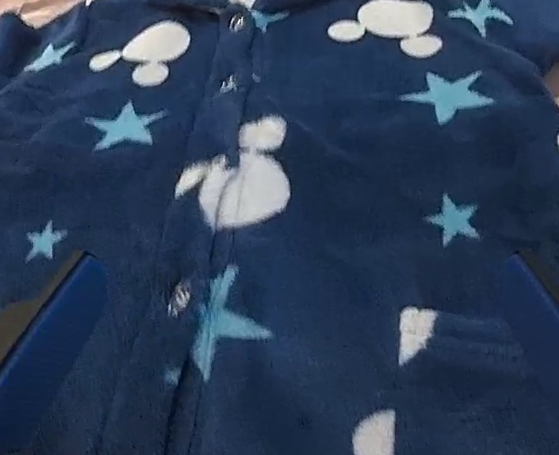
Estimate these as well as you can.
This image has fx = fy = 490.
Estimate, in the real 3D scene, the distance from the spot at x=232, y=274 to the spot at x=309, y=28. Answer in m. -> Approximately 0.228 meters.
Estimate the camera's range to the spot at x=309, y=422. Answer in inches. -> 6.3 inches, roughly.
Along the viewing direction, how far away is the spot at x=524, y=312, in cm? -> I'd say 10.2 centimeters.
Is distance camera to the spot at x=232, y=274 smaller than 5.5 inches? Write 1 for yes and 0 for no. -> 0
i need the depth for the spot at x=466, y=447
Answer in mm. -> I'd say 144 millimeters.
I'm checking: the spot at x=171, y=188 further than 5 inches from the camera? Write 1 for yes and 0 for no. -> 1
